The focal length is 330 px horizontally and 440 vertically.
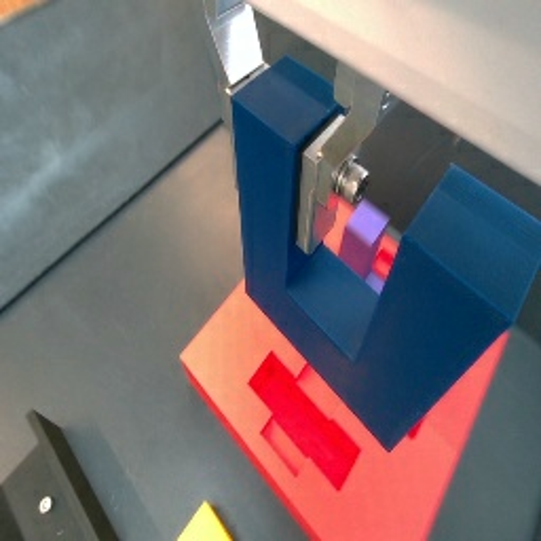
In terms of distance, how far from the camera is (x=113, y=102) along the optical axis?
456 millimetres

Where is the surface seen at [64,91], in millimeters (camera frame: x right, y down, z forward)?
(-261, -175, 427)

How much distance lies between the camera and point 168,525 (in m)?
0.304

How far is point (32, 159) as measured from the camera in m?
0.410

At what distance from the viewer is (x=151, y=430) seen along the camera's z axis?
0.340 m

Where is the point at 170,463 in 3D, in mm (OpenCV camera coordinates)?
(-94, 145, 326)

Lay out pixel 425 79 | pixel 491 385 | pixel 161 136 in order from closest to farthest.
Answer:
pixel 425 79
pixel 491 385
pixel 161 136

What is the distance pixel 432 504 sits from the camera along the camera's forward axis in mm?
261

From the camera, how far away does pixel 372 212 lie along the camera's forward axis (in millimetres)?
319

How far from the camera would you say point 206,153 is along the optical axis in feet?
1.683

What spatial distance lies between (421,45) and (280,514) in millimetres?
320

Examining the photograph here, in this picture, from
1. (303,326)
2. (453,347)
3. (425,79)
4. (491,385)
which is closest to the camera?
(425,79)

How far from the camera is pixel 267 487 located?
31.7 centimetres

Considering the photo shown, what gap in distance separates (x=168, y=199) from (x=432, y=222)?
429 millimetres

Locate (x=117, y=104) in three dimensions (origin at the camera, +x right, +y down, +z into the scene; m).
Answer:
(-0.206, -0.174, 0.458)

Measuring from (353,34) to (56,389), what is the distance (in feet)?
1.323

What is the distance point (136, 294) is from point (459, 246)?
384 millimetres

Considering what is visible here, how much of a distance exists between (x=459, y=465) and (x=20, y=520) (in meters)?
0.420

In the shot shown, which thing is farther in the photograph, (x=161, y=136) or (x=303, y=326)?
(x=161, y=136)

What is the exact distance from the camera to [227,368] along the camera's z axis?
312mm

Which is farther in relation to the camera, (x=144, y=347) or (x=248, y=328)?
(x=144, y=347)

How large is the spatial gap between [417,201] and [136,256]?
1.201ft

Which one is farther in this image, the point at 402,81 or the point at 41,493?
the point at 41,493
